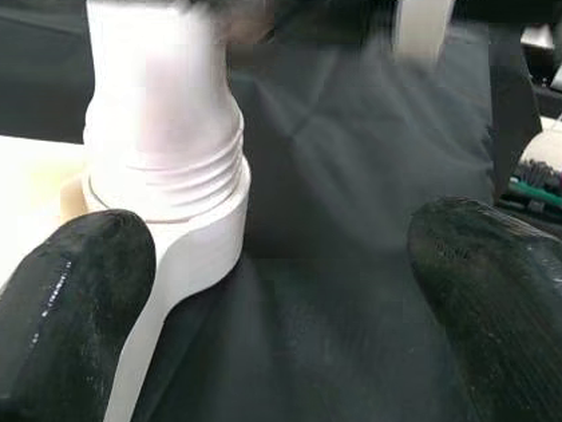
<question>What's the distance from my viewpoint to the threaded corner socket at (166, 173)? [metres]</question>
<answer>0.200 m</answer>
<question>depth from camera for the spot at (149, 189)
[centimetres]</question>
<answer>20.3 cm</answer>
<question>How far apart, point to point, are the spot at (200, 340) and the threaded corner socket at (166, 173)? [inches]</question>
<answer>2.7 in</answer>
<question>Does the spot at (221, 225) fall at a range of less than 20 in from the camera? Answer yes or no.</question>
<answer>yes</answer>
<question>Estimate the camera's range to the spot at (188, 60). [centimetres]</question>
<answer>17.6 cm</answer>
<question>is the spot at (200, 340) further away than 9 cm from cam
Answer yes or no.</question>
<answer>yes</answer>
